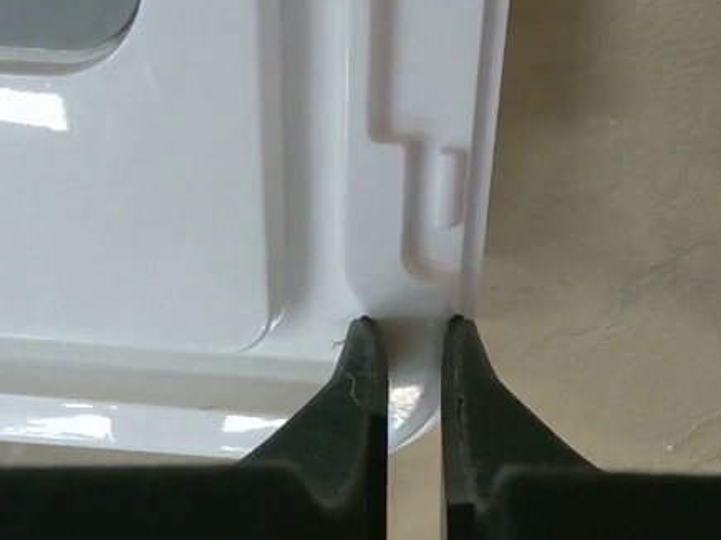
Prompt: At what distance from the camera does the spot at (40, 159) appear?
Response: Approximately 15.2cm.

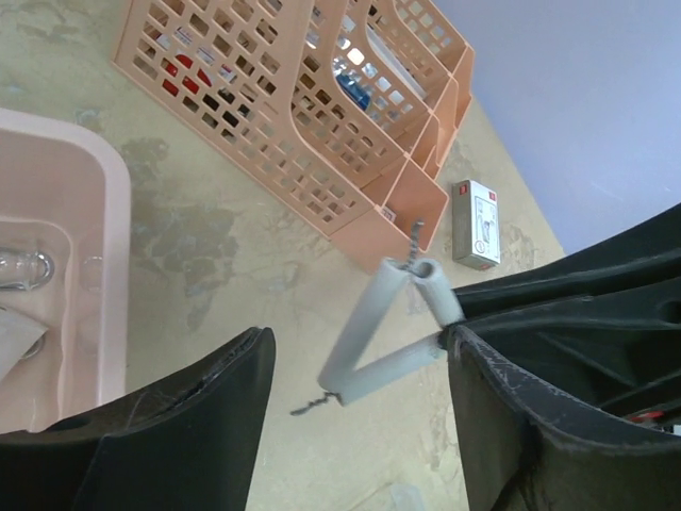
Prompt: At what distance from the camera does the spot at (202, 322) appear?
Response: Approximately 39.6cm.

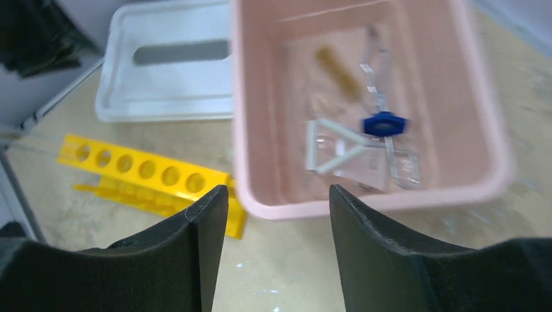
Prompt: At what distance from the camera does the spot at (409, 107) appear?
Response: Approximately 36.6cm.

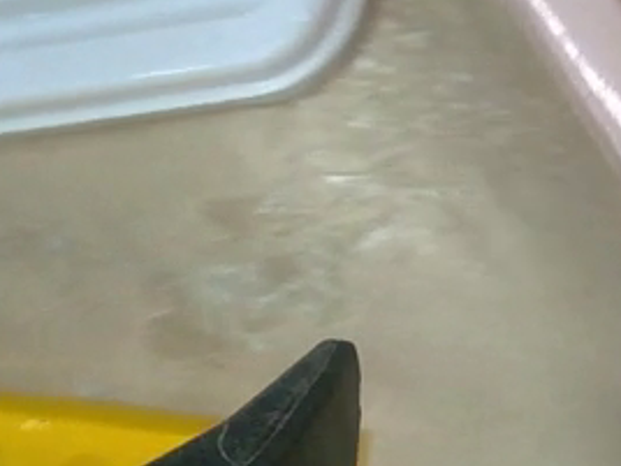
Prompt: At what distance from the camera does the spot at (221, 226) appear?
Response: Approximately 28.9cm.

